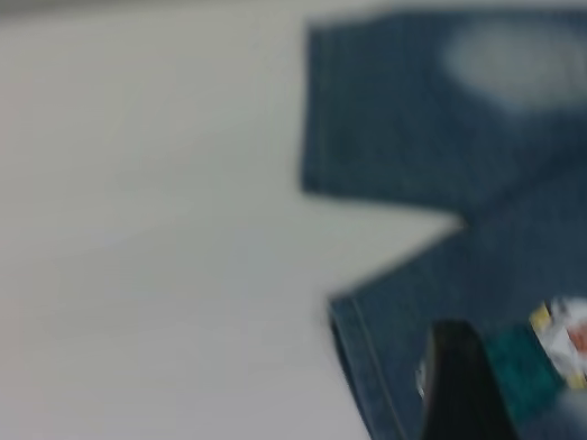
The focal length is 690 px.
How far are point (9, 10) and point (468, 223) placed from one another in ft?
1.502

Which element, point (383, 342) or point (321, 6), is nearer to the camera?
point (383, 342)

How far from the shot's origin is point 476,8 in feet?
2.018

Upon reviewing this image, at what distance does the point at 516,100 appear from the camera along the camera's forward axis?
561mm

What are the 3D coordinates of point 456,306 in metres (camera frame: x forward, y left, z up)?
(0.474, -0.113, -0.061)

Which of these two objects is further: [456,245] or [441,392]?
[456,245]

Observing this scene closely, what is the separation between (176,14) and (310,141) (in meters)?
0.183

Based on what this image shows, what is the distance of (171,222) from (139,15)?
0.698 ft

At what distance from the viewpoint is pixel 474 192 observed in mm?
517

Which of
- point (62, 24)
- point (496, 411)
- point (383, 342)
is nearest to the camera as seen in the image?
point (496, 411)

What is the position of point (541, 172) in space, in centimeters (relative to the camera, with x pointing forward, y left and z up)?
(52.2, -19.0, 3.7)

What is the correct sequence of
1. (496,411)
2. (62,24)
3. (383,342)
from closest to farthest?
1. (496,411)
2. (383,342)
3. (62,24)

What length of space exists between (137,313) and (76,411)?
7.4 cm

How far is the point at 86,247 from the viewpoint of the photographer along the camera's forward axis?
51.7 cm

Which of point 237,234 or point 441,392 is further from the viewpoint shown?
point 237,234

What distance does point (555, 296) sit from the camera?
468 millimetres

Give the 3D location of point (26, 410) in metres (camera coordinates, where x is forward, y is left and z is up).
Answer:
(0.465, 0.174, -0.125)

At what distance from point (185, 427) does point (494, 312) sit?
0.722ft

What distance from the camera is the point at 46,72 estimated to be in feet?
1.944

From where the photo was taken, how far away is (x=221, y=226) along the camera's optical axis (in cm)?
52.0

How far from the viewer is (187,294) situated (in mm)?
496

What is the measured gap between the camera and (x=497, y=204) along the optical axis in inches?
20.03

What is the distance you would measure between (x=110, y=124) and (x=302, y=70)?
0.165m
